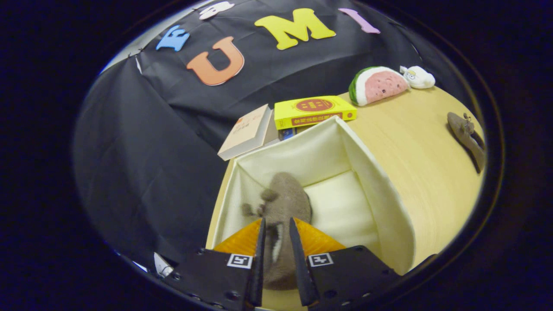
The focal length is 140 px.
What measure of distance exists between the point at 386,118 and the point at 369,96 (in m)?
0.114

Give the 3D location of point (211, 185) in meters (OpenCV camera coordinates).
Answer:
(-0.444, 0.209, 0.798)

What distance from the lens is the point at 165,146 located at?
0.578 m

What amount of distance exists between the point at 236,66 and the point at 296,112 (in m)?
0.509

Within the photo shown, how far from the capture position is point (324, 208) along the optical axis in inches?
9.40

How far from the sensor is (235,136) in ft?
1.538

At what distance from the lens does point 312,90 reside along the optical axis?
656 millimetres

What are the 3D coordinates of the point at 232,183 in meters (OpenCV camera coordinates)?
(-0.075, 0.047, 0.203)

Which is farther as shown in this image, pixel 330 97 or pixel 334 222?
pixel 330 97

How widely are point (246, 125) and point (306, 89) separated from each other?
423 millimetres

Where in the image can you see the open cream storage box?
(380, 190)

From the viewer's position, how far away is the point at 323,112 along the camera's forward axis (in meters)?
0.381

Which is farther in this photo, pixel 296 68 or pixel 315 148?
pixel 296 68

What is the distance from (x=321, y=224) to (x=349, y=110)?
0.375m

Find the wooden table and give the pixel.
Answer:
[423,142]

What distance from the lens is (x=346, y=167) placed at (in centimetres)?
25.3

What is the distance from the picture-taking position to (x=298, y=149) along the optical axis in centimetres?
21.8

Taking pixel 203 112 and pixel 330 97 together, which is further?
pixel 203 112

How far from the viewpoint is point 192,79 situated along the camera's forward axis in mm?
563

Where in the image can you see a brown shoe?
[283, 207]
